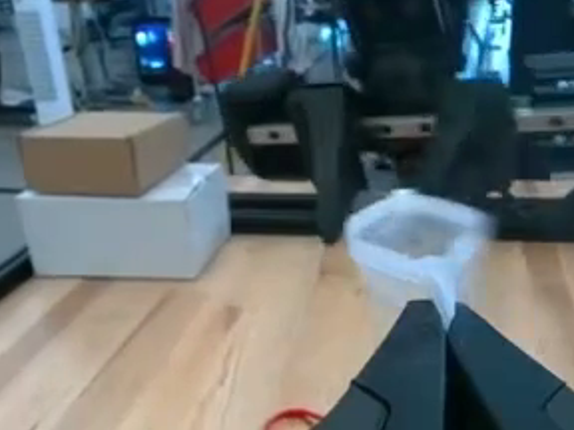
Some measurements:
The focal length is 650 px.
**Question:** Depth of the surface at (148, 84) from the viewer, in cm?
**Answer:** That's 422 centimetres.

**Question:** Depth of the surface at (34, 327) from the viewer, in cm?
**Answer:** The surface at (34, 327) sits about 55 centimetres away.

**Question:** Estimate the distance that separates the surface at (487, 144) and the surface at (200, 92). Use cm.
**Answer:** They're about 381 centimetres apart.

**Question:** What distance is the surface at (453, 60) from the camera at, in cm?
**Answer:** I'd estimate 30 centimetres.

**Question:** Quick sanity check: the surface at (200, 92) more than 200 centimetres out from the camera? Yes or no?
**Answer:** yes

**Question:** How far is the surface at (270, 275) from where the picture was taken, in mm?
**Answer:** It's about 604 millimetres away.

